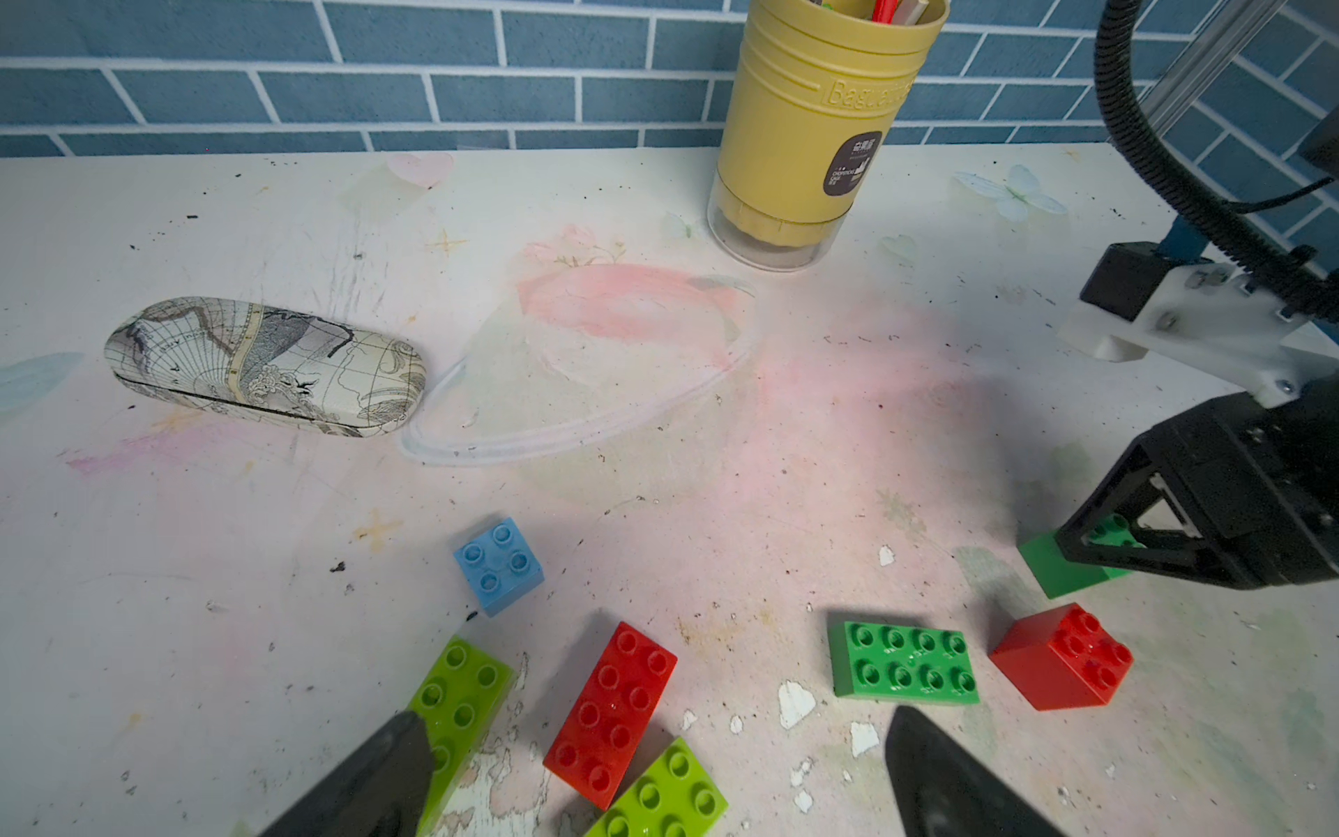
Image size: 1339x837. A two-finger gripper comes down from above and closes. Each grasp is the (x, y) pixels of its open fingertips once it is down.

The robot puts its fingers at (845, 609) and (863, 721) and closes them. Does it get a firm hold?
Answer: Yes

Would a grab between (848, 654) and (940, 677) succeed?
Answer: No

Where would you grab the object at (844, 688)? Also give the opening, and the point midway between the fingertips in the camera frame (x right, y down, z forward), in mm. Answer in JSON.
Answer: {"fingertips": [[886, 611], [905, 730]], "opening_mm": 53, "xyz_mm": [123, 106, 242]}

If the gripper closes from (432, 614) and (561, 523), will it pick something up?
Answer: Yes

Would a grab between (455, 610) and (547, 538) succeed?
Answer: Yes

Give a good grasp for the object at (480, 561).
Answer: [[453, 605], [548, 538]]

